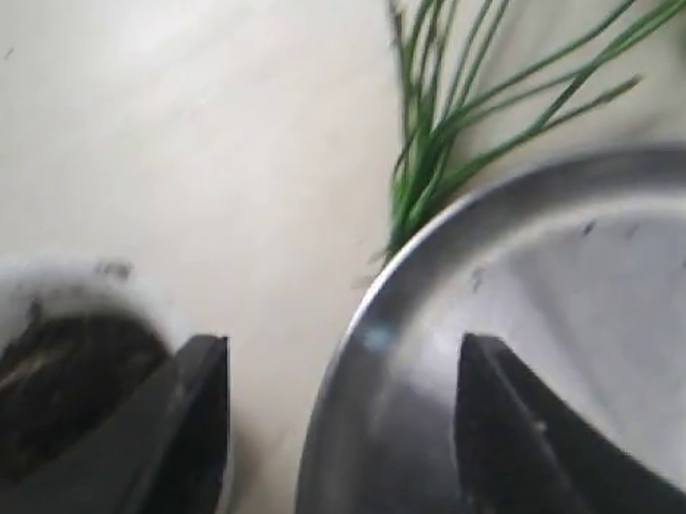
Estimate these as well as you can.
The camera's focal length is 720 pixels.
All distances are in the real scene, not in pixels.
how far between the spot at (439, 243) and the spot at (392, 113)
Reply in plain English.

The spot at (392, 113) lies at a distance from the spot at (439, 243) of about 7.0 cm.

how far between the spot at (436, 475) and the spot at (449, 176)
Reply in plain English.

The spot at (449, 176) lies at a distance from the spot at (436, 475) of about 11.3 cm.

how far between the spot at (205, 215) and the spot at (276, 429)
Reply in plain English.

The spot at (276, 429) lies at a distance from the spot at (205, 215) of about 9.8 cm.

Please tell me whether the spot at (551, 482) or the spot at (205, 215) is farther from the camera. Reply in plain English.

Of the spot at (551, 482) and the spot at (205, 215), the camera is farther from the spot at (205, 215).

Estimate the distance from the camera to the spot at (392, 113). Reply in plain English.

The distance from the camera to the spot at (392, 113) is 31.3 cm.

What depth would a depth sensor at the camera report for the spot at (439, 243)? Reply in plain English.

The spot at (439, 243) lies at roughly 27.6 cm from the camera.

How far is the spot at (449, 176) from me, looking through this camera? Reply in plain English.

In camera coordinates, the spot at (449, 176) has a depth of 29.0 cm.

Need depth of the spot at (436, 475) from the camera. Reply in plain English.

Measured from the camera, the spot at (436, 475) is 26.6 cm away.

